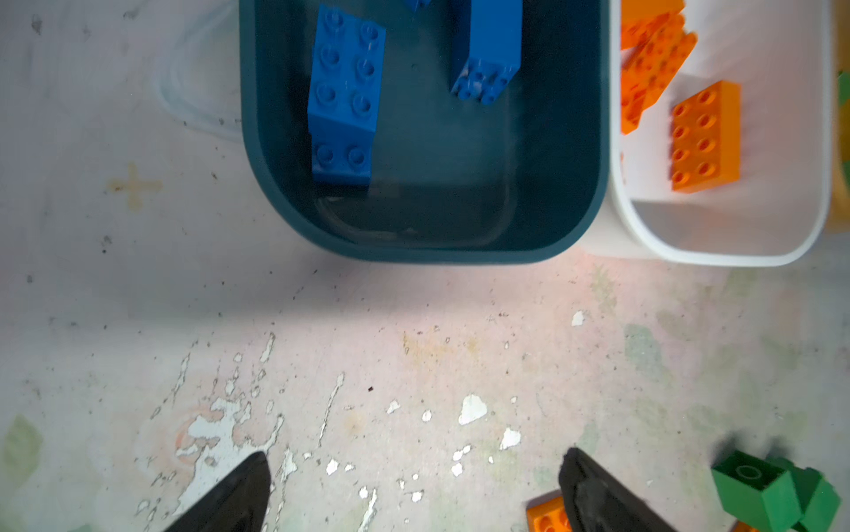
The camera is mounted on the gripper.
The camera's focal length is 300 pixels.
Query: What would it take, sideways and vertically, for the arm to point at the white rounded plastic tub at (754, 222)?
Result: right by 9.4 inches, then up by 1.3 inches
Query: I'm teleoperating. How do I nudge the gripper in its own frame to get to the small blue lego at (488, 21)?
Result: right by 1.8 inches, then up by 5.4 inches, then forward by 5.9 inches
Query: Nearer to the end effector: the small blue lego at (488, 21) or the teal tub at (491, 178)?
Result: the teal tub
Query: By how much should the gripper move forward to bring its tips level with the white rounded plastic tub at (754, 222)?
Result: 5.5 inches
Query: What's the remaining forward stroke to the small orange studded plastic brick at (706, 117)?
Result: 7.1 inches
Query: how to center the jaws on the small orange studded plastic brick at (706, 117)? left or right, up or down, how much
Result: right by 8.4 inches, then up by 3.7 inches
